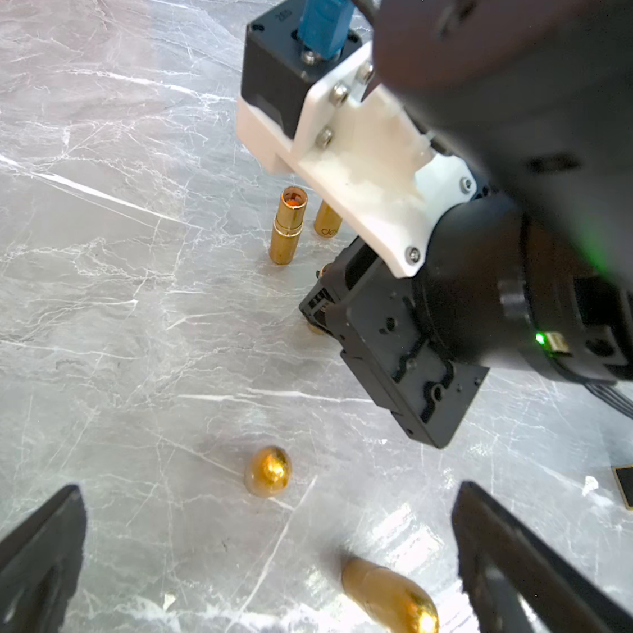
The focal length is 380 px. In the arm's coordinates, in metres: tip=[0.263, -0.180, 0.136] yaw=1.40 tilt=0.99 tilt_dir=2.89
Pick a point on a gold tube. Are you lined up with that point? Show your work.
Gold tube: pixel (292, 199)
Where the gripper would land if it went straight down: (244, 509)
Error right in the picture ~ 0.021 m
Error up in the picture ~ 0.155 m
Picture right, in the arm's axes = (cos(yaw), sin(yaw)) = (cos(1.40), sin(1.40)) = (0.170, 0.985)
Picture up, in the arm's axes = (-sin(yaw), cos(yaw)) = (-0.985, 0.170)
Move = error right * picture right + error up * picture up = 0.021 * (0.170, 0.985) + 0.155 * (-0.985, 0.170) = (-0.149, 0.047) m
Target = tip + move = (0.263, -0.180) + (-0.149, 0.047) = (0.114, -0.133) m
Distance to move = sqrt((-0.149)**2 + 0.047**2) = 0.156 m
Lined up (within 0.02 m)? 0.156 >= 0.02, so no
